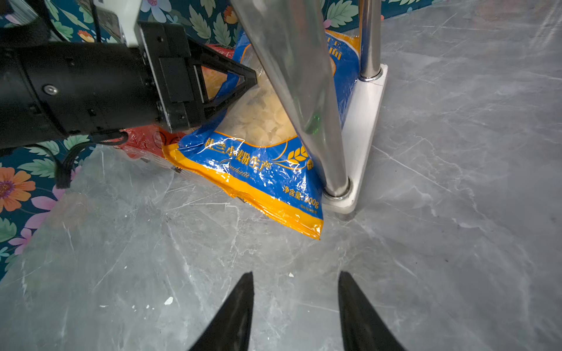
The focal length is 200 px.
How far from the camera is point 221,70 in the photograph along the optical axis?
19.0 centimetres

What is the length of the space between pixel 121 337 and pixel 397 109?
1.602 ft

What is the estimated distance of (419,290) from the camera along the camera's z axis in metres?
0.19

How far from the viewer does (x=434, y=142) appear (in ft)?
0.83

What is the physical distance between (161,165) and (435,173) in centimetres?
49.5

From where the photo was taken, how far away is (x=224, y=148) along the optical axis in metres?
0.19

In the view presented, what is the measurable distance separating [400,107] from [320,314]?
28.1 cm

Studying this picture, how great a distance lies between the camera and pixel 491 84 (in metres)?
0.27

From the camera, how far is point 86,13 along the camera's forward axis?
1.683ft

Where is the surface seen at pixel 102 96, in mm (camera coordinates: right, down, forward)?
(-126, -44, 128)

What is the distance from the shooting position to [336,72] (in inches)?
8.16

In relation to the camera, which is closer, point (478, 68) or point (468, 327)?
point (468, 327)

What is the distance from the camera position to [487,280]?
0.576 feet

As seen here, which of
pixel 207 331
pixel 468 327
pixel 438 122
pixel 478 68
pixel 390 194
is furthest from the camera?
pixel 478 68

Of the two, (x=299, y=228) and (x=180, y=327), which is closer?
(x=299, y=228)

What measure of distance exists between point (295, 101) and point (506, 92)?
317mm

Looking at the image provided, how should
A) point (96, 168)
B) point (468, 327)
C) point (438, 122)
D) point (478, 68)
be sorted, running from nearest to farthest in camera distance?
point (468, 327) < point (438, 122) < point (478, 68) < point (96, 168)

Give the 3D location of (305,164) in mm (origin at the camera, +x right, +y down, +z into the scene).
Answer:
(10, -4, 160)

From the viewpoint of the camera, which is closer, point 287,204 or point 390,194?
point 287,204

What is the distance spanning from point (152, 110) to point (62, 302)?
0.41m

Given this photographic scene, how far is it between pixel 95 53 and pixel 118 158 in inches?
19.68

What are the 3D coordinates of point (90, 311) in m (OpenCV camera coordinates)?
(-0.312, 0.203, 0.300)

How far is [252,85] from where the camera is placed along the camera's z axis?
0.21 m
